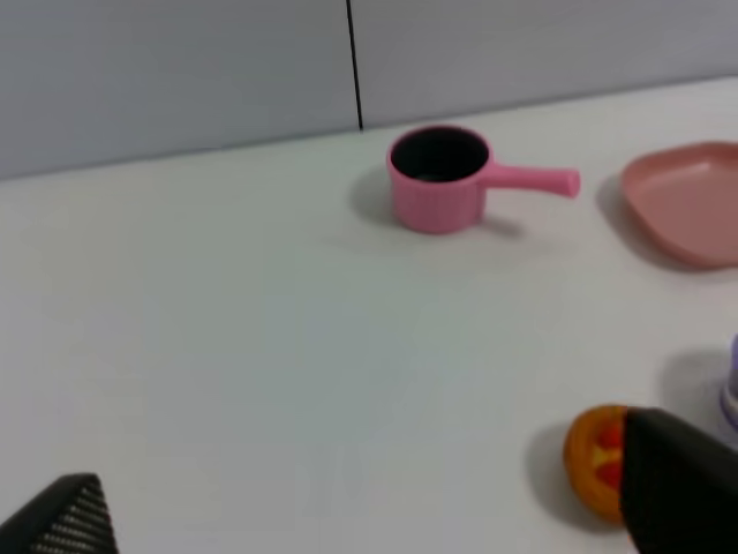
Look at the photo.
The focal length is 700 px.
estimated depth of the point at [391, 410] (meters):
0.48
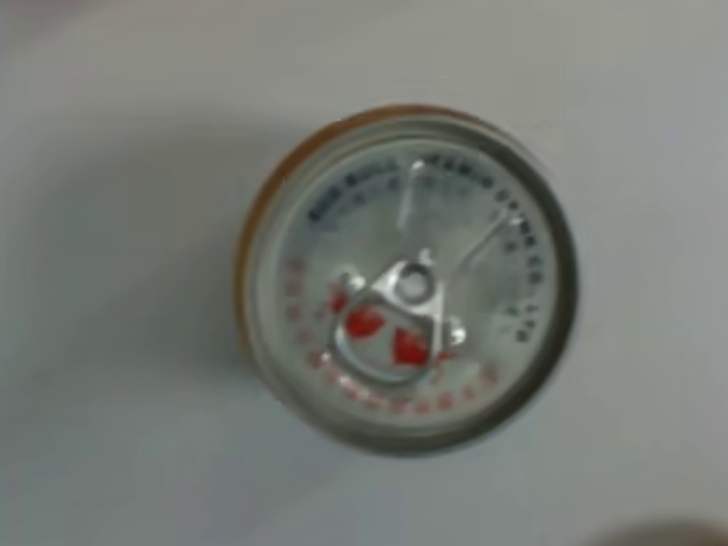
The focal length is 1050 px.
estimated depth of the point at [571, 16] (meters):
0.27
